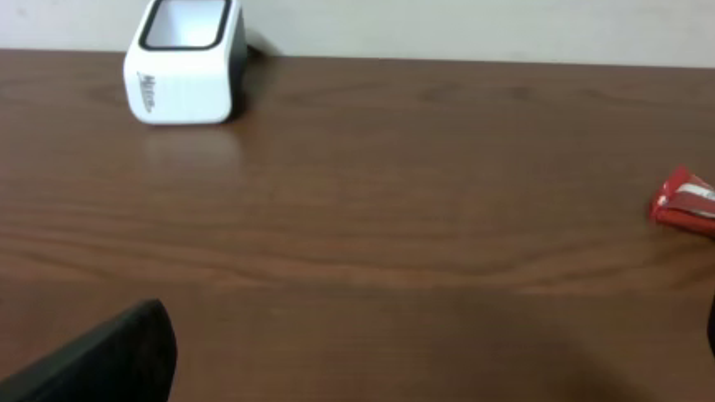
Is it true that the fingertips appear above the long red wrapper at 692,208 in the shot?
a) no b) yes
a
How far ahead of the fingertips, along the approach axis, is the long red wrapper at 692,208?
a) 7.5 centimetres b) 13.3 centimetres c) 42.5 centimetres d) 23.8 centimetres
d
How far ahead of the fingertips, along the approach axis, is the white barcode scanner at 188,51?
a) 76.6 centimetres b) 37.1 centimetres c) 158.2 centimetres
b
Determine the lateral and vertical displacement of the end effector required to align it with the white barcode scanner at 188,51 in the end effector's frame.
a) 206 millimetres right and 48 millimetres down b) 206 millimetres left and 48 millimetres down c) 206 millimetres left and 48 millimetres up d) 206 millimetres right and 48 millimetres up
b
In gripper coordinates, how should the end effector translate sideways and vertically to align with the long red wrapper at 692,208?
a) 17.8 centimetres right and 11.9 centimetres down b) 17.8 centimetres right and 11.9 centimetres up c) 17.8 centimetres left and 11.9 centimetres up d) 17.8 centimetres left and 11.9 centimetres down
a
